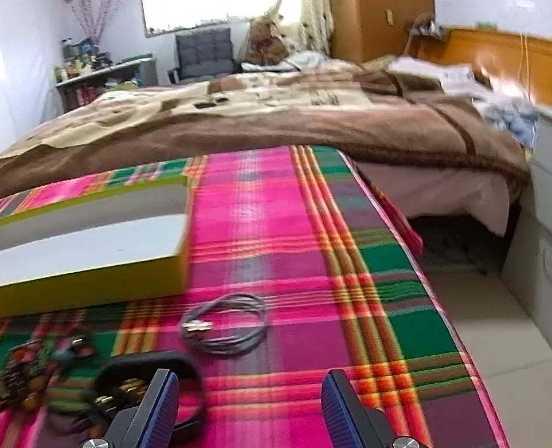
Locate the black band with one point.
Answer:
(175, 361)

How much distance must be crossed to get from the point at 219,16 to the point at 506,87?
2348 mm

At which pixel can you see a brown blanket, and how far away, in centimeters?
(250, 118), 94.9 centimeters

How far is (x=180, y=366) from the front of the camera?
0.558 ft

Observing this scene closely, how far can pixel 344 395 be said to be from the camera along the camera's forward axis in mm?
92

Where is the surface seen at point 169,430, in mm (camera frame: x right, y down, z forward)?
(-31, 61, 89)

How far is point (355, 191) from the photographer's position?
37.4cm

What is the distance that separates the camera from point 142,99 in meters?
1.42

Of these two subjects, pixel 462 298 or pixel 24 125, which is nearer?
pixel 462 298

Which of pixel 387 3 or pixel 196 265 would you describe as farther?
pixel 387 3

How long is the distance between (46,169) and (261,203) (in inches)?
28.11

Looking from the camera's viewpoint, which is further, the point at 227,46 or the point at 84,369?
the point at 227,46

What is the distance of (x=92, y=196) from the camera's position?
342mm

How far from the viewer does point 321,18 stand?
255.0 cm

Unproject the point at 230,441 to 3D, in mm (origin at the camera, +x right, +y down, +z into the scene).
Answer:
(-20, 101, 142)

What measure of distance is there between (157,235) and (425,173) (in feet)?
2.27

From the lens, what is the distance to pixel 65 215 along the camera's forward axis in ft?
1.11

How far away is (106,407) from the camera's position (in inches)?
5.55

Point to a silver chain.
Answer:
(224, 327)

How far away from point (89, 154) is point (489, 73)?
172.8 centimetres
